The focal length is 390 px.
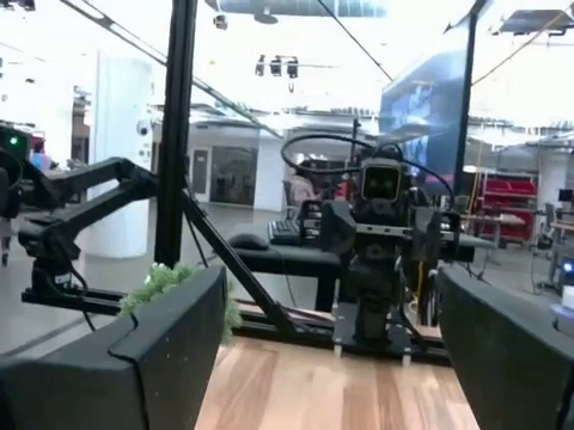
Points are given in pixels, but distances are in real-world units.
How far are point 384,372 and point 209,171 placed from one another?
4.442 meters

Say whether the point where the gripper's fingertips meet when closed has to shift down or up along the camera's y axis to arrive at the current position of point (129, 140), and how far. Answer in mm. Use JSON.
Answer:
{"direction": "up", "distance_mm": 770}

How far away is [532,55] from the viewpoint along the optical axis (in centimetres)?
419.4

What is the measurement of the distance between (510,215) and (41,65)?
5833mm

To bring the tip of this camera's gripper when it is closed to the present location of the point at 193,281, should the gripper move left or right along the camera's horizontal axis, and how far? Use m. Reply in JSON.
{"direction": "left", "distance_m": 0.034}

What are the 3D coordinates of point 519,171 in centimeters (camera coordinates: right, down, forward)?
(281.4, -52.8, 461.5)

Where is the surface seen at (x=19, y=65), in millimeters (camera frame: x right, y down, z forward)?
(-3063, -1722, 4468)

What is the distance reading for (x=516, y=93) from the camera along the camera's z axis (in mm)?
4438

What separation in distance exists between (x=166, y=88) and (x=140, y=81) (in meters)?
3.705

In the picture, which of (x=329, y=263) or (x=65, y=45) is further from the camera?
(x=65, y=45)

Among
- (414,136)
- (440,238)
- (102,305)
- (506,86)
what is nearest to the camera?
(440,238)

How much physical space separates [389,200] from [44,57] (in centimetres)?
527.9

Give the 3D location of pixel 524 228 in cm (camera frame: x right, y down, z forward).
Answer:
(290.8, 16.8, 466.9)

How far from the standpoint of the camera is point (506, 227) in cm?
469.0

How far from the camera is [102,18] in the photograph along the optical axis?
3.830 metres

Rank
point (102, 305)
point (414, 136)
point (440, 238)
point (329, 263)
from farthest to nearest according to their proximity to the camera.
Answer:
point (414, 136) → point (329, 263) → point (102, 305) → point (440, 238)

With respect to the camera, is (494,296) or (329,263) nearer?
(494,296)

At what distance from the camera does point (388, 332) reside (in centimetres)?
63.1

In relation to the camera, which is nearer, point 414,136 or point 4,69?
point 414,136

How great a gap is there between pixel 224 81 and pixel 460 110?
428.9 centimetres

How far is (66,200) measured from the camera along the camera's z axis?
725mm

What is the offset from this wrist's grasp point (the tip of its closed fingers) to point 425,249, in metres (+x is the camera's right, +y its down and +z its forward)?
(0.136, 0.018, 0.303)

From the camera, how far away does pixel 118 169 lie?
2.713ft

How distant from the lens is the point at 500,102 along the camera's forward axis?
4492 millimetres

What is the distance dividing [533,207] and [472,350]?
5415 millimetres

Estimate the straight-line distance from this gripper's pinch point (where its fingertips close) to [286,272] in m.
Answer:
0.941

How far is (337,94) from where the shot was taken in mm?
4669
